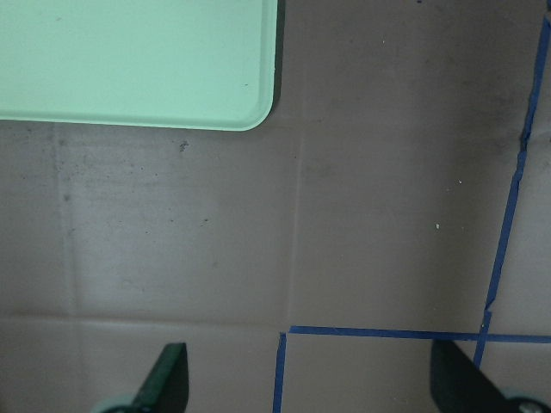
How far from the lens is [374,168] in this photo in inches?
16.33

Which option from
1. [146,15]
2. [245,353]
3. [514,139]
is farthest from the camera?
[245,353]

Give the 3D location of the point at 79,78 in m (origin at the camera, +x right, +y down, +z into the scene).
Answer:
(-0.193, -0.127, 0.390)

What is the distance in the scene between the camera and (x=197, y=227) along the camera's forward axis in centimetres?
43.1

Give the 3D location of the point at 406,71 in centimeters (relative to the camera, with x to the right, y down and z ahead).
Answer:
(12.7, -13.3, 39.0)

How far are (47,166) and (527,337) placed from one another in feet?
1.866

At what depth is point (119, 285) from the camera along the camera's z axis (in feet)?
1.473

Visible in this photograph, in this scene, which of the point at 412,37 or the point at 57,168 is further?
the point at 57,168

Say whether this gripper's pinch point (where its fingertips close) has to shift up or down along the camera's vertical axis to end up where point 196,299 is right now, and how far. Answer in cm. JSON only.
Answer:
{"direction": "down", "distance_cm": 4.7}

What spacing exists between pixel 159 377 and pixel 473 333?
1.463ft

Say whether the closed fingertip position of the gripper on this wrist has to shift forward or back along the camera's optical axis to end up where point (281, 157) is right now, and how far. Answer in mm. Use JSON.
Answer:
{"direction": "forward", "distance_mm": 251}

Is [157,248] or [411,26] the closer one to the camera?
[411,26]

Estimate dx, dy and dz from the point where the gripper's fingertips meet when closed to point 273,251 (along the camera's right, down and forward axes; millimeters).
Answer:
(-16, -10, 278)

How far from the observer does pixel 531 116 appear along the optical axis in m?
0.401

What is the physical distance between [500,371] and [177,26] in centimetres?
52.8

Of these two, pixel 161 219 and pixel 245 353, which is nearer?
pixel 161 219

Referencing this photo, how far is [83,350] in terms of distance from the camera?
18.54 inches

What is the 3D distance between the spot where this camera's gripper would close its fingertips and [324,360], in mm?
340

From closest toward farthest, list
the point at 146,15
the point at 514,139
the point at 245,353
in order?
the point at 146,15 < the point at 514,139 < the point at 245,353

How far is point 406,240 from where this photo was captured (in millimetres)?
435

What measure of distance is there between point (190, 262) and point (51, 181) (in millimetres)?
168

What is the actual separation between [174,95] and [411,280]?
321mm

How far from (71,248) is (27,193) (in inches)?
2.87

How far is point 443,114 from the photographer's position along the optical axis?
1.314 feet

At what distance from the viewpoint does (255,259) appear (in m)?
0.441

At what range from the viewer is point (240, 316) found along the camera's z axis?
45.9 centimetres

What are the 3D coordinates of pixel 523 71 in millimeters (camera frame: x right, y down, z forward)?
(242, -134, 390)
